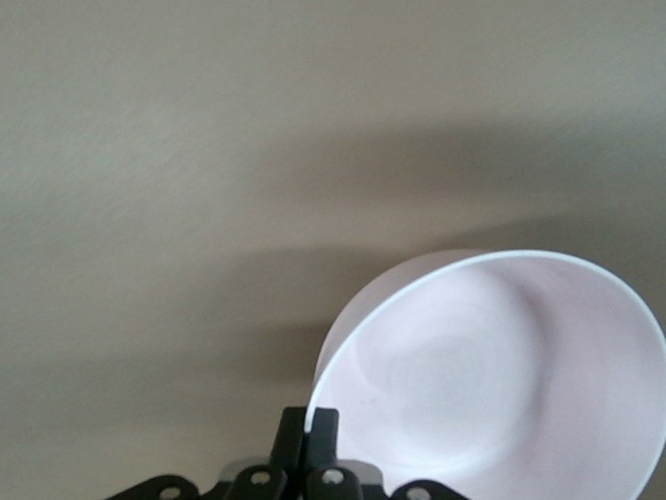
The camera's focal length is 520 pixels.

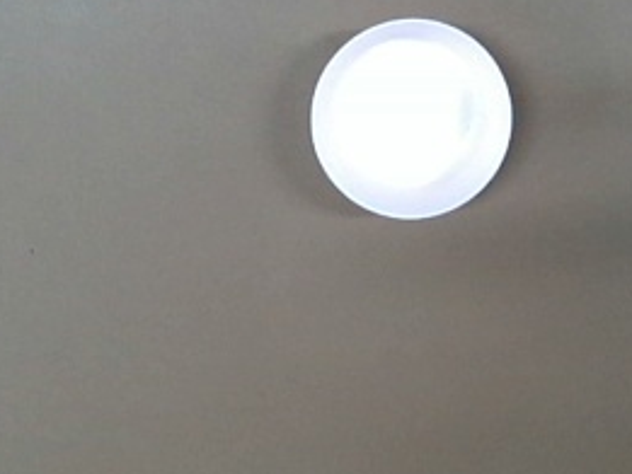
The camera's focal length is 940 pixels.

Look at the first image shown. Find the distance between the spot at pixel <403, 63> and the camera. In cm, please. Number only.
21.7

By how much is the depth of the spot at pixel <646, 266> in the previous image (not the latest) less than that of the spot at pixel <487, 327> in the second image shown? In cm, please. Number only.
39.0

